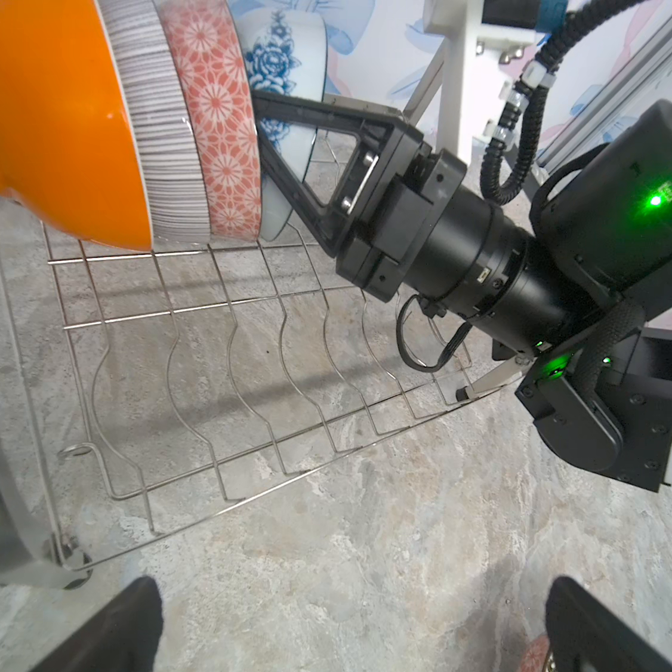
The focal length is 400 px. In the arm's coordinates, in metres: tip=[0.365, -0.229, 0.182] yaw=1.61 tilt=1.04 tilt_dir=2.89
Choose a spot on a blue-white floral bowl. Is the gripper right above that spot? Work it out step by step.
Blue-white floral bowl: at (281, 36)
Where the gripper would land: (222, 603)
Error right in the picture ~ -0.035 m (measured parallel to the ground, though from here the point appears right of the landing spot)
Error up in the picture ~ 0.224 m
Picture right, in the arm's axes = (cos(yaw), sin(yaw)) = (cos(1.61), sin(1.61)) = (-0.039, 0.999)
Picture up, in the arm's axes = (-sin(yaw), cos(yaw)) = (-0.999, -0.039)
Move = error right * picture right + error up * picture up = -0.035 * (-0.039, 0.999) + 0.224 * (-0.999, -0.039) = (-0.222, -0.044) m
New position = tip + move = (0.365, -0.229) + (-0.222, -0.044) = (0.143, -0.273) m
Length of the move = sqrt((-0.222)**2 + (-0.044)**2) = 0.226 m
Lined up (within 0.02 m)? 0.226 >= 0.02, so no
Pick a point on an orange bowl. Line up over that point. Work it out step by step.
Orange bowl: at (27, 70)
Where the gripper would land: (222, 603)
Error right in the picture ~ -0.121 m
Error up in the picture ~ 0.163 m
Picture right, in the arm's axes = (cos(yaw), sin(yaw)) = (cos(1.61), sin(1.61)) = (-0.039, 0.999)
Picture up, in the arm's axes = (-sin(yaw), cos(yaw)) = (-0.999, -0.039)
Move = error right * picture right + error up * picture up = -0.121 * (-0.039, 0.999) + 0.163 * (-0.999, -0.039) = (-0.158, -0.127) m
New position = tip + move = (0.365, -0.229) + (-0.158, -0.127) = (0.207, -0.356) m
Length of the move = sqrt((-0.158)**2 + (-0.127)**2) = 0.203 m
Lined up already (within 0.02 m)? 0.203 >= 0.02, so no
